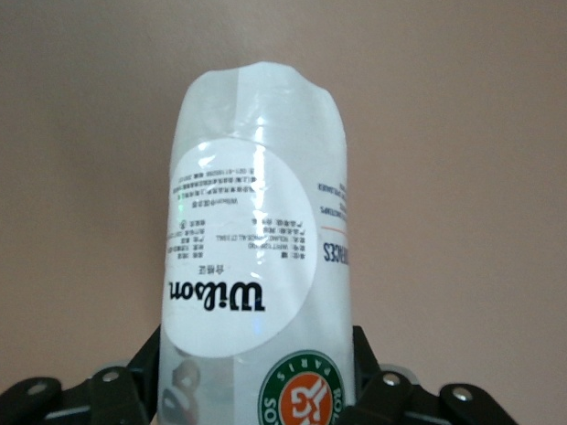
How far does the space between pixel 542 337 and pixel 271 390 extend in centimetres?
24.2

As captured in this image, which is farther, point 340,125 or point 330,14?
point 330,14

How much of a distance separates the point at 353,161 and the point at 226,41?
5.11 inches

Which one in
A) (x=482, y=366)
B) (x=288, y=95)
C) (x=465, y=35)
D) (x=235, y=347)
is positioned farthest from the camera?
(x=465, y=35)

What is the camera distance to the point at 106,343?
0.803 ft

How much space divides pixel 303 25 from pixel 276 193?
7.91 inches

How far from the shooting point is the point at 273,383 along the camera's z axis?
0.347 ft

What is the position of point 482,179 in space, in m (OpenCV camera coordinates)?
(0.146, -0.024, 0.260)

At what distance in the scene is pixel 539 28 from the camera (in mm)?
270

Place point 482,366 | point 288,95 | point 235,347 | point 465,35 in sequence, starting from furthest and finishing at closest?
point 465,35
point 482,366
point 288,95
point 235,347

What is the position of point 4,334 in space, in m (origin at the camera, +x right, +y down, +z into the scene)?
(-0.195, 0.085, 0.244)

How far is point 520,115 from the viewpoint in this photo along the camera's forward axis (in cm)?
26.4

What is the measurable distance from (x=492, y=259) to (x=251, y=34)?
24.3cm

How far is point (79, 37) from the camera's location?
26.2 centimetres

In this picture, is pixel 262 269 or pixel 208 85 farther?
pixel 208 85

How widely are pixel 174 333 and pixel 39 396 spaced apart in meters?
0.039

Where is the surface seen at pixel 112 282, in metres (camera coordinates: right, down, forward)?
(-0.121, 0.050, 0.248)

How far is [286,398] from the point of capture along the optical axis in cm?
10.6

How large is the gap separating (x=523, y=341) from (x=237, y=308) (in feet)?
0.793

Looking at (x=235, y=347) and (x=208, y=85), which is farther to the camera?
(x=208, y=85)

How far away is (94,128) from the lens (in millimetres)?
257

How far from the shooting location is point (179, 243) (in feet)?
0.398

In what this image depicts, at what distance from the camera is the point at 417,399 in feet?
0.341
